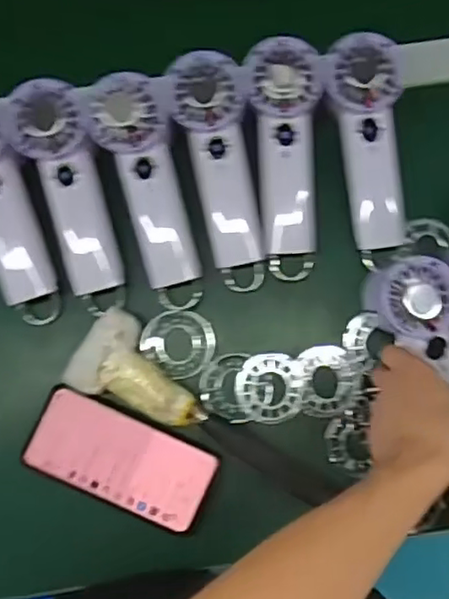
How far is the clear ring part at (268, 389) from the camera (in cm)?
54.8
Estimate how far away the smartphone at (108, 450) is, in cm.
54.0
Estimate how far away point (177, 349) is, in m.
0.552
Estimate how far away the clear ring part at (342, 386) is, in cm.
55.1
